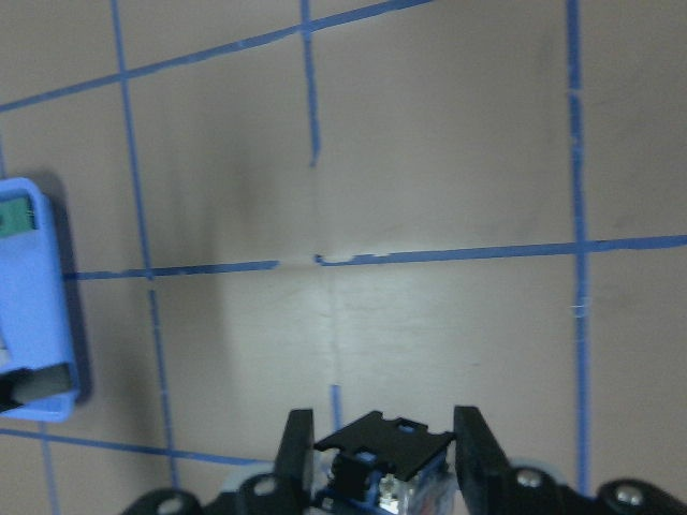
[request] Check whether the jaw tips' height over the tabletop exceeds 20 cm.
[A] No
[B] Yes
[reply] [B] Yes
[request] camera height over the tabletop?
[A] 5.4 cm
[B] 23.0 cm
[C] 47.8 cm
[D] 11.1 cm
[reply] [C] 47.8 cm
